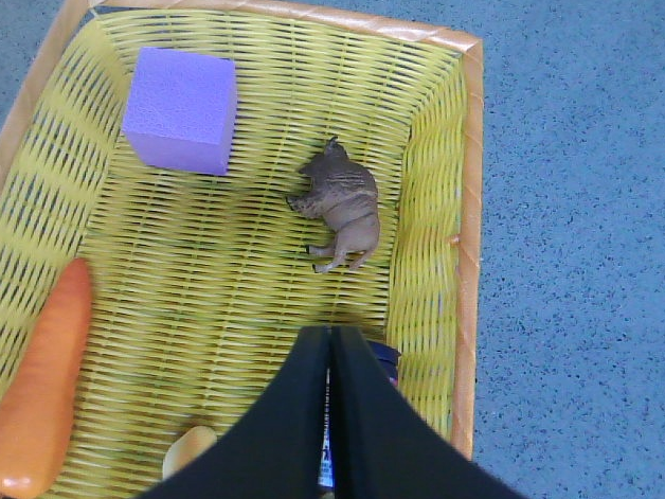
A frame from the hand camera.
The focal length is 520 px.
The actual distance between the point at <497, 238> and the point at <611, 182> is close to 10.4 cm.
When the point at <51, 164> and the point at <611, 182> are compared by distance to the camera, the closer is the point at <51, 164>.
The point at <105, 458> appears at a camera distance of 31.2 cm.
The straight-line distance between the point at <523, 306> and the point at <51, 164> is 32.6 cm.
